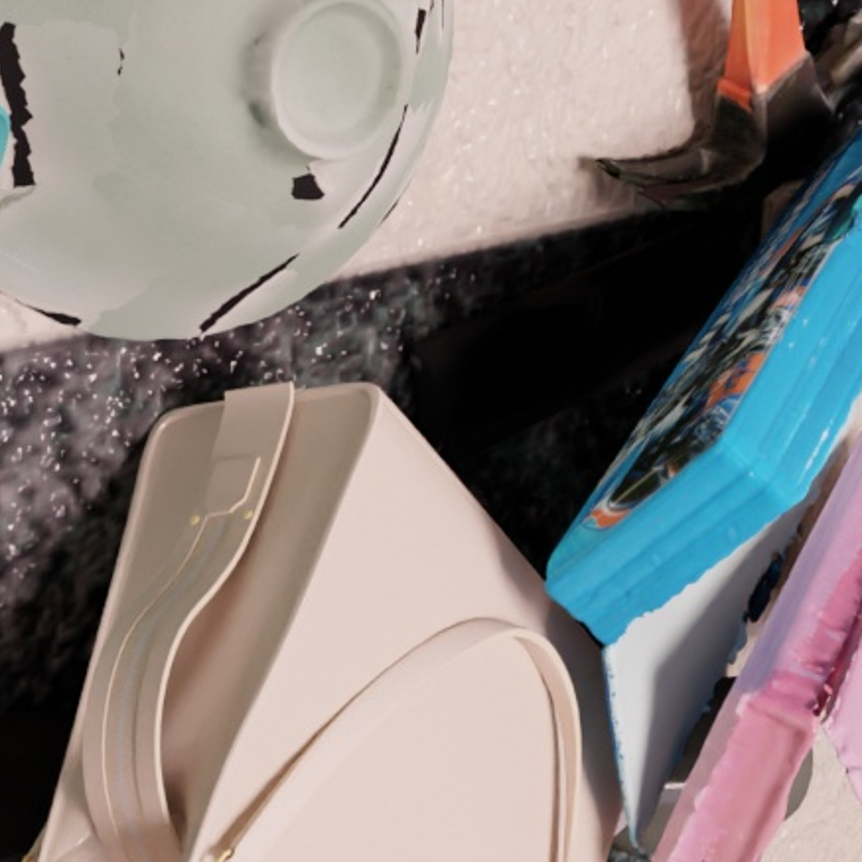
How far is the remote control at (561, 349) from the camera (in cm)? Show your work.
Edges: (407, 411), (751, 248)
Real span parallel to the image plane ≈ 12.7 cm
Span in pixels = √((751 - 407)² + (411 - 248)²) = 381 px
Focal length ≈ 1810 px
Depth = focal length · real span / span in pixels = 1810 · 12.7 / 381 = 60.3 cm
